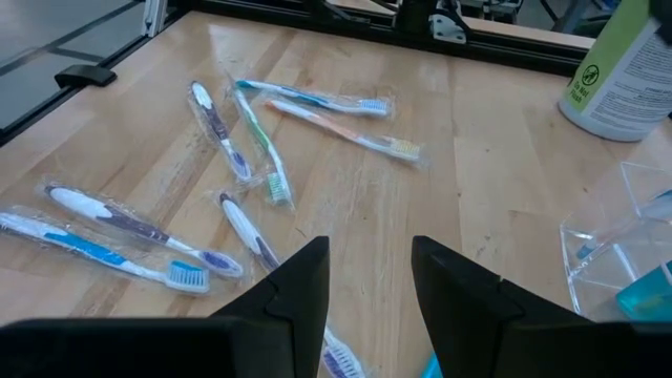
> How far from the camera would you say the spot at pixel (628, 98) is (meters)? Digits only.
0.369
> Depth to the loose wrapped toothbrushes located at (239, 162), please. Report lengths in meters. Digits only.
0.318
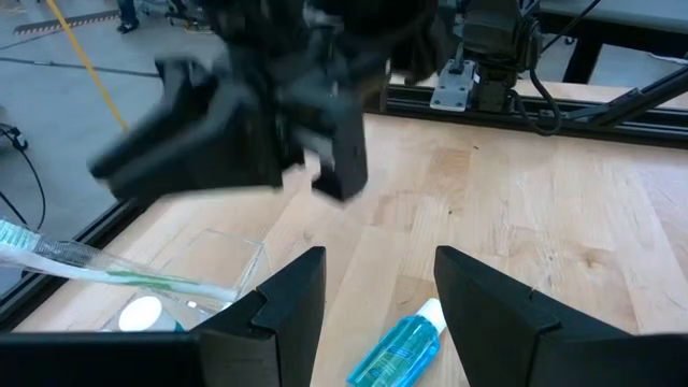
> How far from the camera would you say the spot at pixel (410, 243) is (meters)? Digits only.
0.337
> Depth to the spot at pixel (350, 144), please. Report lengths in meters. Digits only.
0.155
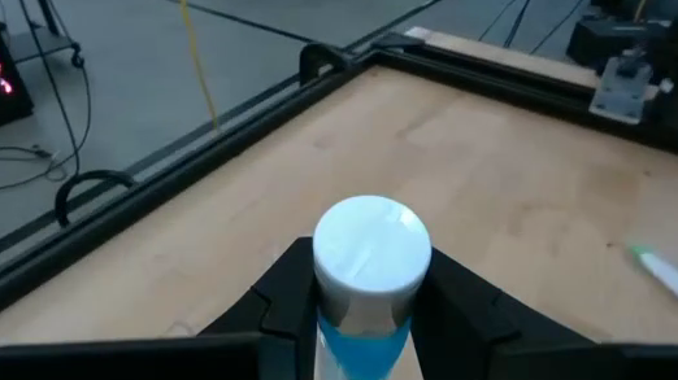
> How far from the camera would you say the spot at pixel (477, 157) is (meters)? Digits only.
0.439
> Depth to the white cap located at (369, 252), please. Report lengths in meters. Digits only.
0.081
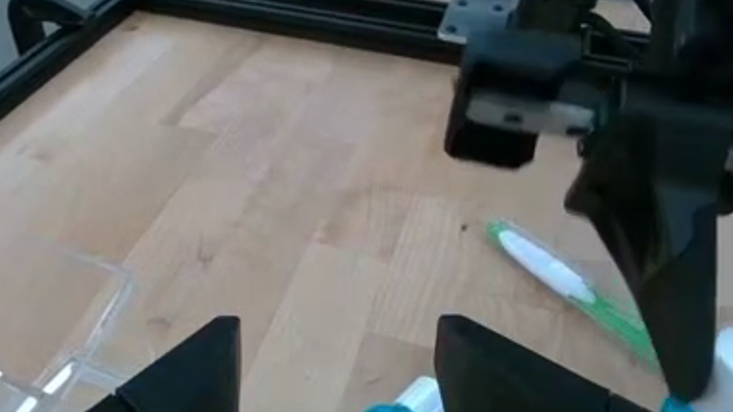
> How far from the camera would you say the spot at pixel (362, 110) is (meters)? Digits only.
0.460
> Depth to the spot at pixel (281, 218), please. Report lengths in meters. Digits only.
0.369
